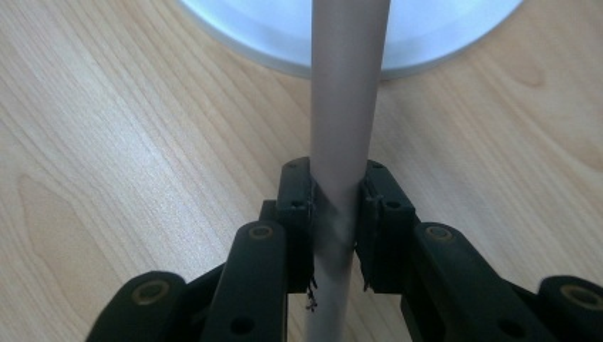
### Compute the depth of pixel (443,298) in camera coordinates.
56 mm

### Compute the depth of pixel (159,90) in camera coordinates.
139 mm

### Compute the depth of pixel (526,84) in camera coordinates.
150 mm

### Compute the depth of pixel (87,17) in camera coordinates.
139 mm

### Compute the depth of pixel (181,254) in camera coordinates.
136 mm

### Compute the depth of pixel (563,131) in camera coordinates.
150 mm

